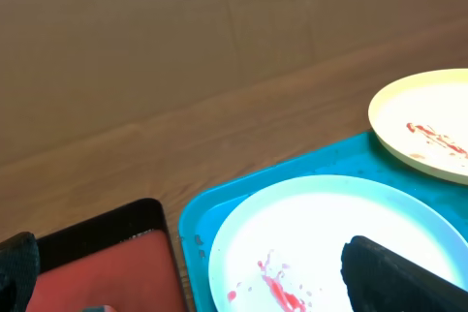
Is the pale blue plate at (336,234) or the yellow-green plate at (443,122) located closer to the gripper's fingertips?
pale blue plate

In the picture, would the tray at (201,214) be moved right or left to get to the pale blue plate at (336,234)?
right

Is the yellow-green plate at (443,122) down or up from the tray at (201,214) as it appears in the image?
up

